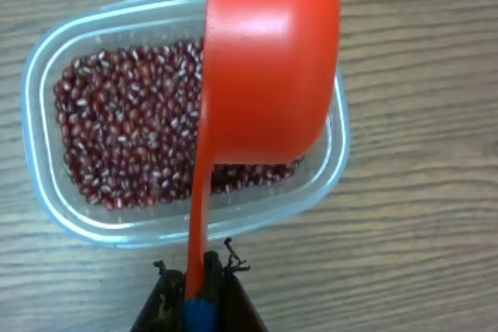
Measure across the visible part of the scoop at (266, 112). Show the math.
Physical size ≈ 2.9 cm
Edges: (201, 107), (325, 117)
Apparent size = √((325 - 201)² + (117 - 107)²) = 124 px
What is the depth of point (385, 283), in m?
0.303
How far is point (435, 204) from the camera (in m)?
0.310
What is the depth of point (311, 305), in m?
0.296
